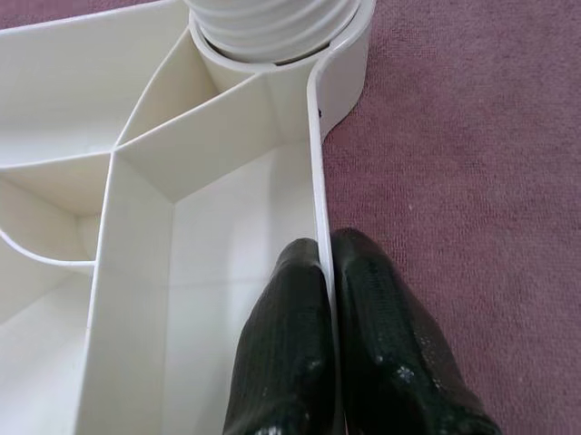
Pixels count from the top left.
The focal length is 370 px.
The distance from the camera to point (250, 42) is 12.1 cm.
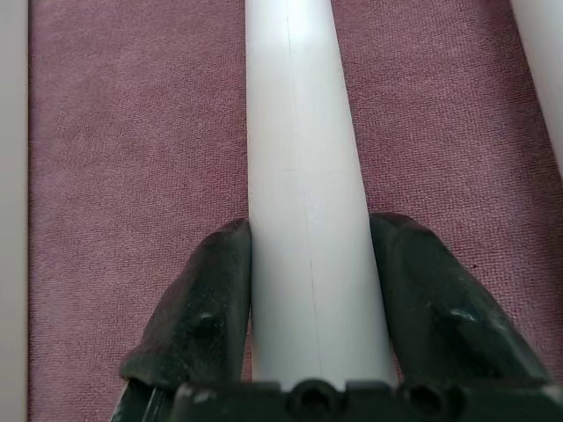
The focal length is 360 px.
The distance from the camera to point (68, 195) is 14.8 cm.
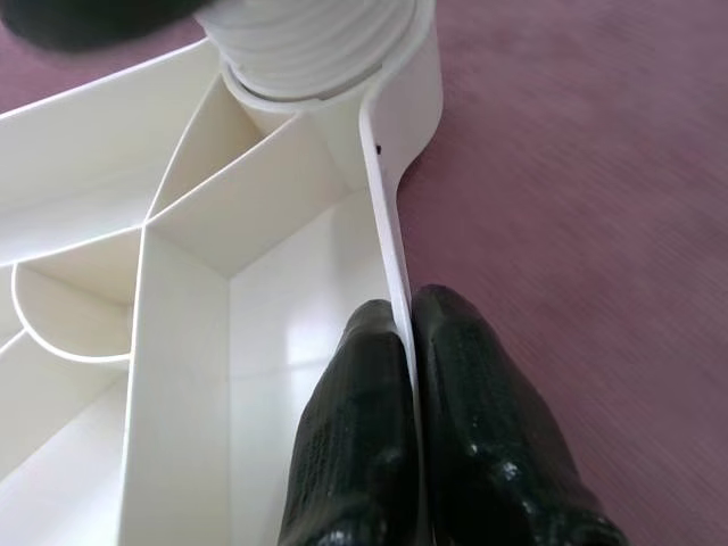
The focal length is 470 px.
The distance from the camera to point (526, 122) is 14.0 cm.
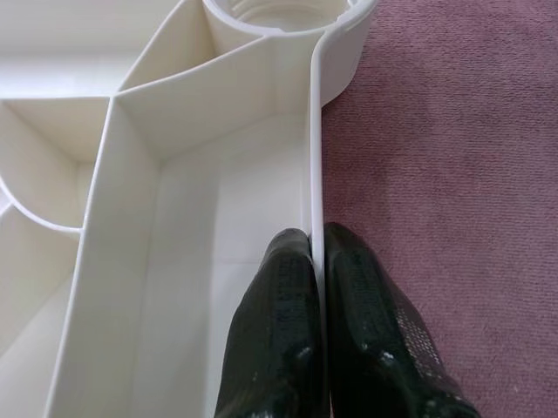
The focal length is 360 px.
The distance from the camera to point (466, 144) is 14.8 cm.
